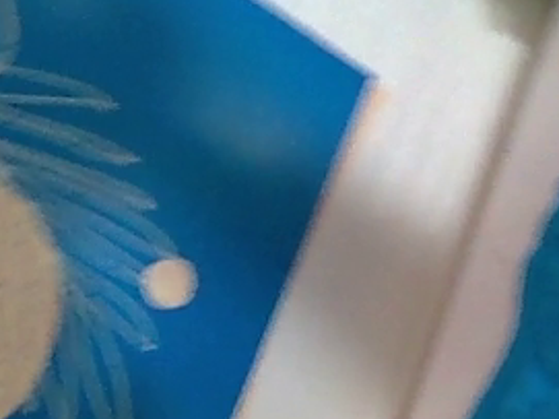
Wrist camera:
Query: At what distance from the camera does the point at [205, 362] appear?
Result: 59.9 cm.
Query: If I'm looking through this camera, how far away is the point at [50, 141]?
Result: 56.6 cm.
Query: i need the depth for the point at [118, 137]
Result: 58.5 cm.
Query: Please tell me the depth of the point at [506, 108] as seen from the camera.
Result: 73.3 cm.
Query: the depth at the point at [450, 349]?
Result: 63.7 cm.
